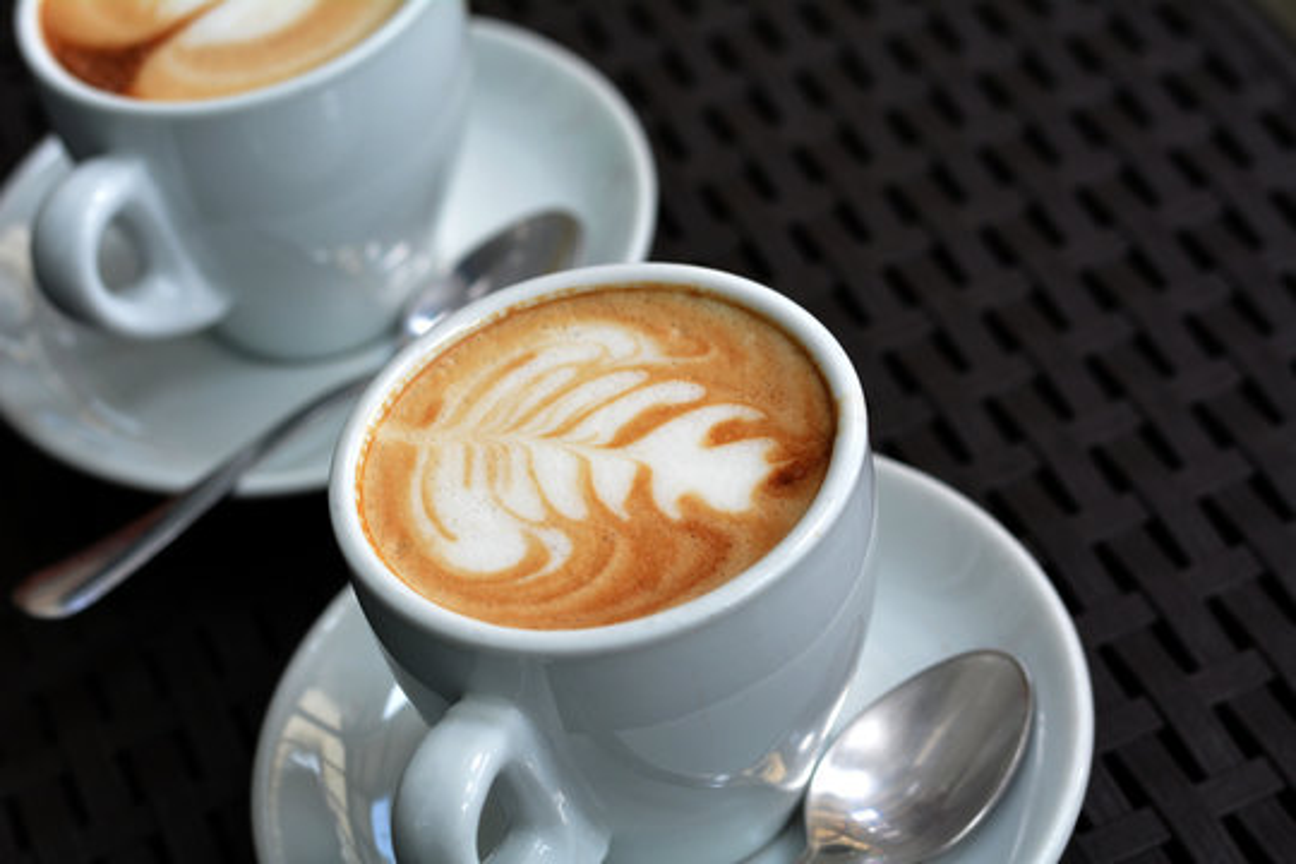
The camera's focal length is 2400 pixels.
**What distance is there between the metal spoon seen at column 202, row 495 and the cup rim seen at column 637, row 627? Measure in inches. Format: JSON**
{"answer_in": 5.7}

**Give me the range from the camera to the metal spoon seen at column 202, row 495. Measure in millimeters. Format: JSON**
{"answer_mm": 470}

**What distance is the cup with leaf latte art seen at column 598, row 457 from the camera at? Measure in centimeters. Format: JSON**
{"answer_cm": 38.6}

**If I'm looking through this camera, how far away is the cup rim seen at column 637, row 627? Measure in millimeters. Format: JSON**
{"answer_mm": 355}

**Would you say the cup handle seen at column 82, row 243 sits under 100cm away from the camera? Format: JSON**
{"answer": true}

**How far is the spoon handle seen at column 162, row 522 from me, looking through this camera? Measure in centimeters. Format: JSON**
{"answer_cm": 46.7}

